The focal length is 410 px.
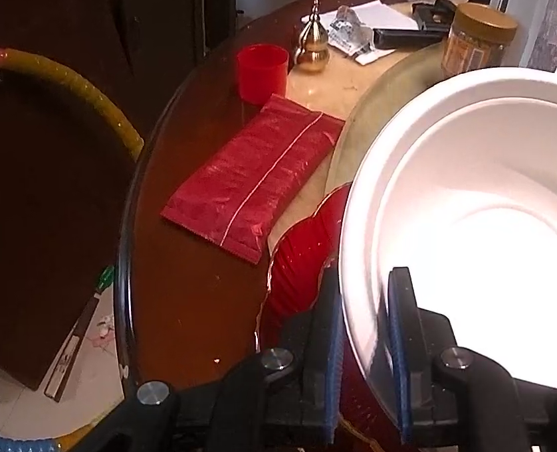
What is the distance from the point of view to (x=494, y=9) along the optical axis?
0.352 meters

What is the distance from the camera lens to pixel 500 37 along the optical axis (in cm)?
32.8

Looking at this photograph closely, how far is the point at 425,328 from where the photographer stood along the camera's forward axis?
0.086 metres

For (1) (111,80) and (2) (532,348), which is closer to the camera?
(2) (532,348)

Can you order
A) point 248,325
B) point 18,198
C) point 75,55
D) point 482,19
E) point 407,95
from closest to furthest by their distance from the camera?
1. point 248,325
2. point 482,19
3. point 407,95
4. point 18,198
5. point 75,55

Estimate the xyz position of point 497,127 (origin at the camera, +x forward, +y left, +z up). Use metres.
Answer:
(0.142, -0.086, 0.038)

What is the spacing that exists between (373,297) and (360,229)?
0.019 m

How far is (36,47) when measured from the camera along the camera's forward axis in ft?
2.538

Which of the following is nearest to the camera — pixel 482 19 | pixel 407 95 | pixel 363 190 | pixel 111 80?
pixel 363 190

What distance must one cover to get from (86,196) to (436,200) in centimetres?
104.0

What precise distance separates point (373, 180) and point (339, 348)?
56 millimetres

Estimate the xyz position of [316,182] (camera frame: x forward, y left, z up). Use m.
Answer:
(0.329, -0.030, 0.035)

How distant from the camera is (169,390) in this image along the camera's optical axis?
0.076m

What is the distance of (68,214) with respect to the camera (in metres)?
0.963

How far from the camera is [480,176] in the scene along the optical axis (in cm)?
15.1

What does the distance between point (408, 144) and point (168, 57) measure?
136.0 cm

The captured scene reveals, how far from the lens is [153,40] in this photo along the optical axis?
3.907ft

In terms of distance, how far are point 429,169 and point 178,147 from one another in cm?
26.3

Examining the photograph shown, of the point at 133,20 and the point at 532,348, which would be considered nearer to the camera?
the point at 532,348

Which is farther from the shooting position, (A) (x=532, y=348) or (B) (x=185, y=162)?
(B) (x=185, y=162)

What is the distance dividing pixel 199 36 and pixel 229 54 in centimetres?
113.4

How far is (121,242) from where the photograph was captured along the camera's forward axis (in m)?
0.294

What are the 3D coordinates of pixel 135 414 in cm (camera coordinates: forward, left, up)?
(7.0, 2.9, -3.6)
